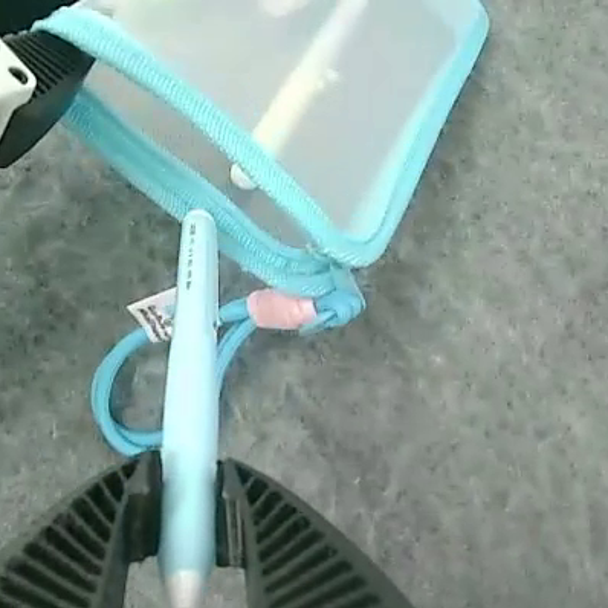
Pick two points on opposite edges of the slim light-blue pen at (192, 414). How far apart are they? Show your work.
Physical size ≈ 1.1 cm
Edge pixels: (163, 414), (217, 415)
Size in pixels = √((217 − 163)² + (415 − 414)²) = 54 px
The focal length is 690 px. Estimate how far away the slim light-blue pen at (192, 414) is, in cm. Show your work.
Depth = focal length × physical size / size in pixels = 690 × 1.1 / 54 = 14.1 cm
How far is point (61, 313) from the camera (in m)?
0.286
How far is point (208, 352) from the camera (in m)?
0.157
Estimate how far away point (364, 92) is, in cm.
28.6
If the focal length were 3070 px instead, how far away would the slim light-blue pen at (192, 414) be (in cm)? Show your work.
Depth = focal length × physical size / size in pixels = 3070 × 1.1 / 54 = 62.5 cm
